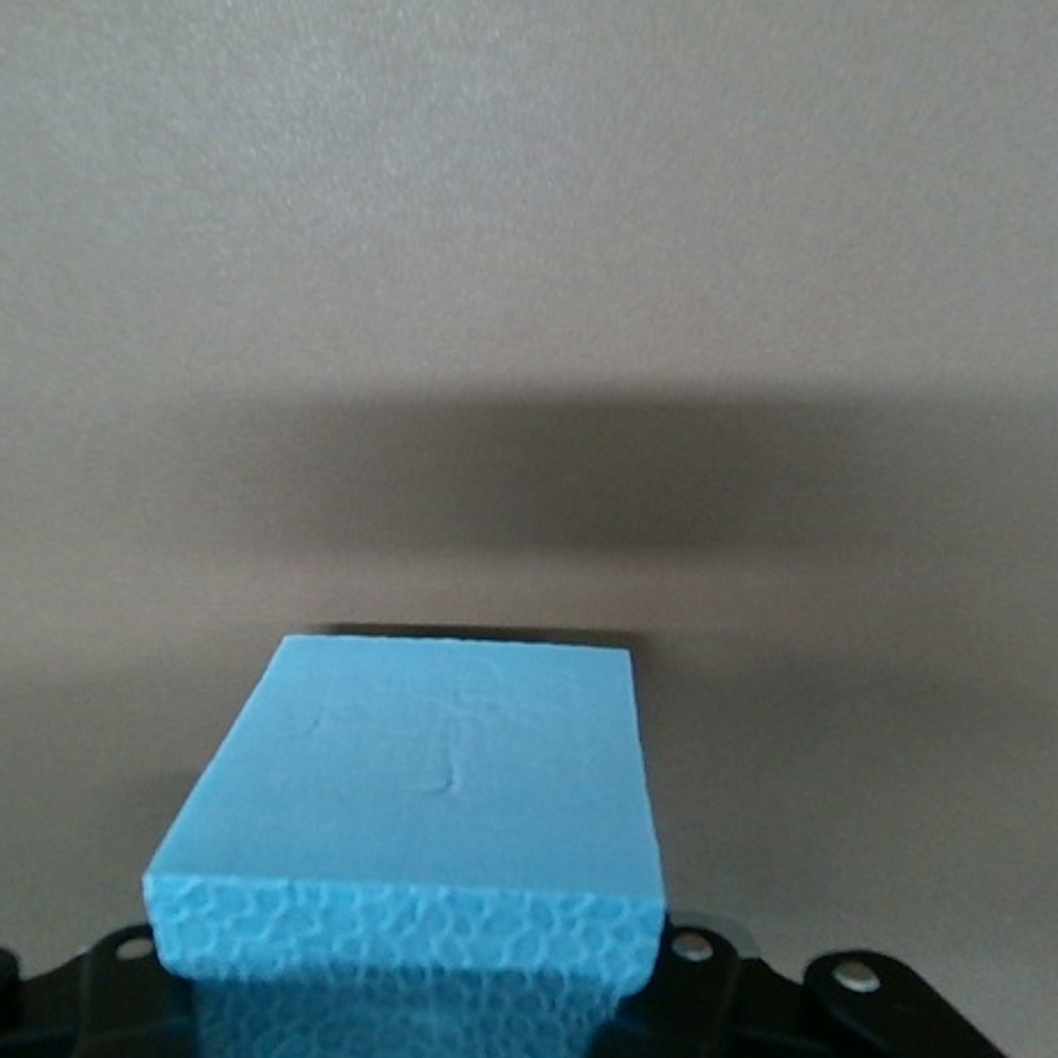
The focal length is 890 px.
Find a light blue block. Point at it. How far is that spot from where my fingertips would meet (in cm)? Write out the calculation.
Where the fingertips would meet: at (442, 863), depth: about 16.4 cm
Light blue block: at (412, 814), depth: about 11.2 cm
Forward = object depth - fingertip depth = 11.2 - 16.4 = -5.2 cm
Right of the fingertips: about -0.1 cm
Down from the fingertips: about -2.6 cm
Distance = sqrt(forward^2 + right^2 + down^2) = sqrt((-5.2)^2 + (-0.1)^2 + (-2.6)^2) = 5.8 cm
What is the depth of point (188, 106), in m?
0.14
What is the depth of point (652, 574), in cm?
16.7
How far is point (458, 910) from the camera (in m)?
0.10
